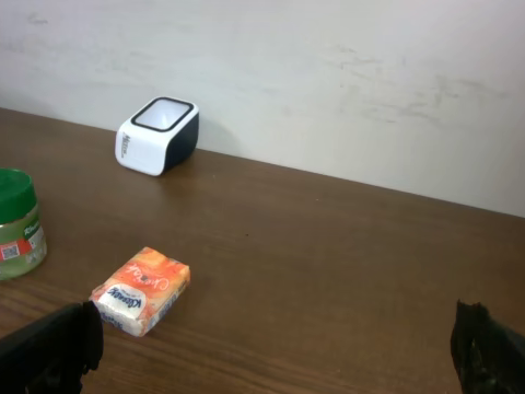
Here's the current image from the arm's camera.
Estimate the orange packet's real width, not how big it looks in the image. Reply in plain English.
=> Maybe 0.075 m.
Please report the distance between the lens and the orange packet. Reply in plain English.
=> I'd say 0.292 m.
